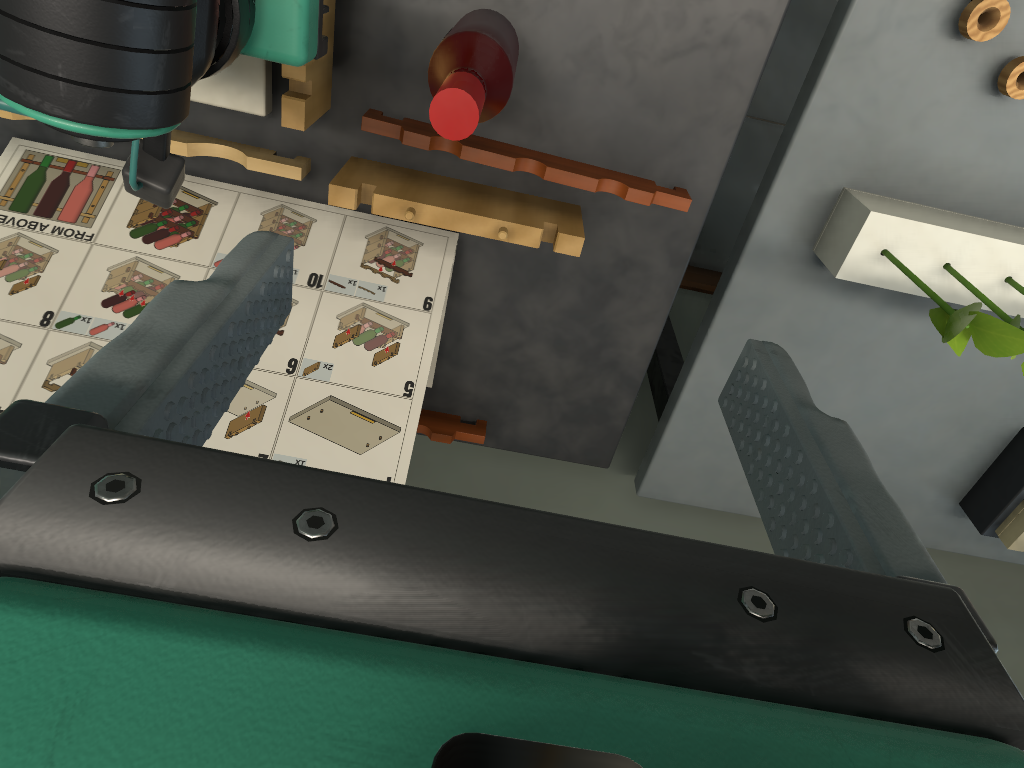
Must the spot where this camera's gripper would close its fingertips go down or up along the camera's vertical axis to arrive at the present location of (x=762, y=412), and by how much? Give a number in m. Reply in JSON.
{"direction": "down", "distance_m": 0.021}

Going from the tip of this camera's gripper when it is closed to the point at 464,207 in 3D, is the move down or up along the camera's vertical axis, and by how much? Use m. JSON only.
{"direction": "up", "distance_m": 0.137}

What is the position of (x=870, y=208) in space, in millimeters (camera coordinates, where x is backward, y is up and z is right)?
(-534, 141, 289)

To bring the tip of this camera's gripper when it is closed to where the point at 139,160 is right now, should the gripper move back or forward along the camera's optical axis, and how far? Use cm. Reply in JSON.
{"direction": "forward", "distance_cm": 17.7}

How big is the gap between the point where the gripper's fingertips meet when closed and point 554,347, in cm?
56.7

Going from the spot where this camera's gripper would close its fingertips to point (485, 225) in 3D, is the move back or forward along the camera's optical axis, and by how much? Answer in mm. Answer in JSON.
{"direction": "forward", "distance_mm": 403}

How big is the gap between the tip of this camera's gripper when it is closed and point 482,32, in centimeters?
34.6

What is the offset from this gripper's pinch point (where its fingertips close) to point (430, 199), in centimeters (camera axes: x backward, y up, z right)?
(-40.6, 14.4, -7.2)

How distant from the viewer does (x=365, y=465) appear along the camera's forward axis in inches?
21.35

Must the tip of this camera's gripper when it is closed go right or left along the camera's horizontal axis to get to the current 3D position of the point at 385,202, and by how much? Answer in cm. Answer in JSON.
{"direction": "left", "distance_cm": 10.9}

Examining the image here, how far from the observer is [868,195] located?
0.569m

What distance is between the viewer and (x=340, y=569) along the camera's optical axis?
0.067 metres

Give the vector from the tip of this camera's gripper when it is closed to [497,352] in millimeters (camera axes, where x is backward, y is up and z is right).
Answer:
(-571, 20, -18)

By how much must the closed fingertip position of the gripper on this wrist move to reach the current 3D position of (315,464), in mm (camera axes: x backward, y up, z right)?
(-372, -80, -161)

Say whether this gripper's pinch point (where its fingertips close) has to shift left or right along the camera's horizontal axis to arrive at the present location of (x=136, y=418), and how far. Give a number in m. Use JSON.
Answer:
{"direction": "left", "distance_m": 0.056}

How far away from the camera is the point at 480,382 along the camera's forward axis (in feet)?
2.490

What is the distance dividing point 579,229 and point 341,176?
0.693ft

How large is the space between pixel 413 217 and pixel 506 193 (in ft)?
0.358

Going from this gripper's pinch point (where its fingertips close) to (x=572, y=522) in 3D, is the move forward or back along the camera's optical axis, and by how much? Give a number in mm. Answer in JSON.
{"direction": "back", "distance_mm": 84}

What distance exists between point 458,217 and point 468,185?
69mm
